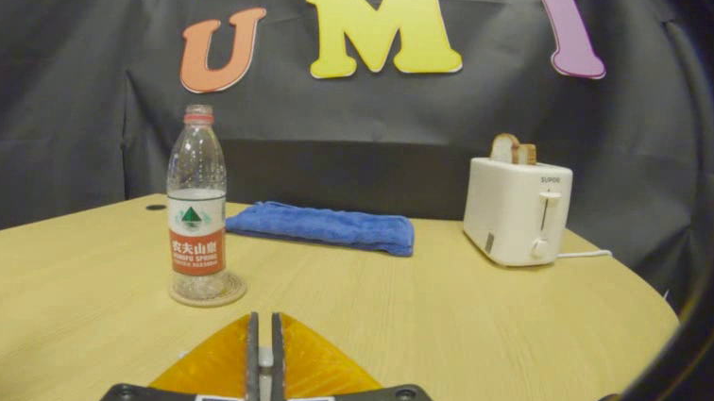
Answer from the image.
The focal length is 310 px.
Who is nearer to the camera, the spot at pixel x=138, y=115 or the spot at pixel x=371, y=36? Tell me briefly. Answer: The spot at pixel x=371, y=36 is closest.
What's the depth of the spot at pixel x=96, y=97 in this frame? Tell me briefly. Answer: 25.8 inches or so.
Is the spot at pixel x=222, y=384 or the spot at pixel x=281, y=180 the nearer one? Tell me briefly. Answer: It's the spot at pixel x=222, y=384.
Between the spot at pixel x=246, y=228 and the spot at pixel x=250, y=3, what's closest to the camera? Tell me briefly. Answer: The closer one is the spot at pixel x=246, y=228.
Calculate the distance from the spot at pixel x=371, y=36 to the spot at pixel x=246, y=228. Tell me briefly. Answer: Approximately 22.4 inches.
Between the spot at pixel x=222, y=384 and the spot at pixel x=250, y=3, how far is it? Tell me briefly. Answer: Roughly 39.0 inches in a straight line.
